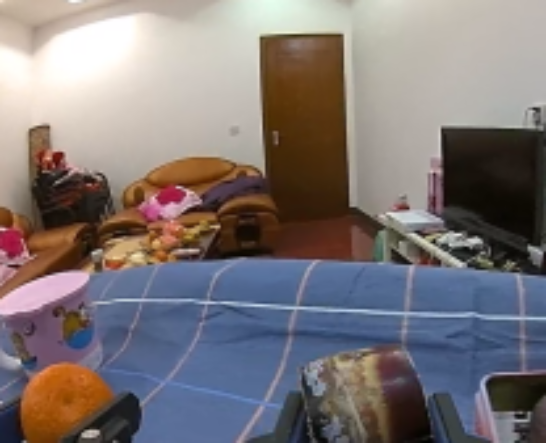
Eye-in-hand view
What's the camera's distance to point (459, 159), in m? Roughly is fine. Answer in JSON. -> {"value_m": 1.8}
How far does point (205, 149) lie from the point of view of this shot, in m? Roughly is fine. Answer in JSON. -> {"value_m": 4.3}
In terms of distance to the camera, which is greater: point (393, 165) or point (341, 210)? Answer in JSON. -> {"value": "point (341, 210)"}
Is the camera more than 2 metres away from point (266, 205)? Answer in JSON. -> {"value": true}
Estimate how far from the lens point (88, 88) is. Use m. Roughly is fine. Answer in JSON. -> {"value_m": 4.1}
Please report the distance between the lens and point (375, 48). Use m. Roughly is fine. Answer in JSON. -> {"value_m": 3.4}
